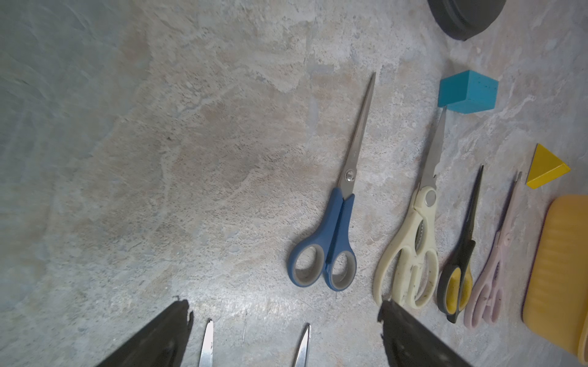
the teal block offset from fingertips:
right: 16.3 cm, up: 8.1 cm and forward: 14.0 cm
the dark blue scissors offset from the gripper tips along pointing direction:
6.7 cm
the dark blue scissors side relative to gripper (left/right):
right
lateral and vertical fingertip move to the broad bright blade at (433, 157):
right: 14.6 cm and up: 2.5 cm
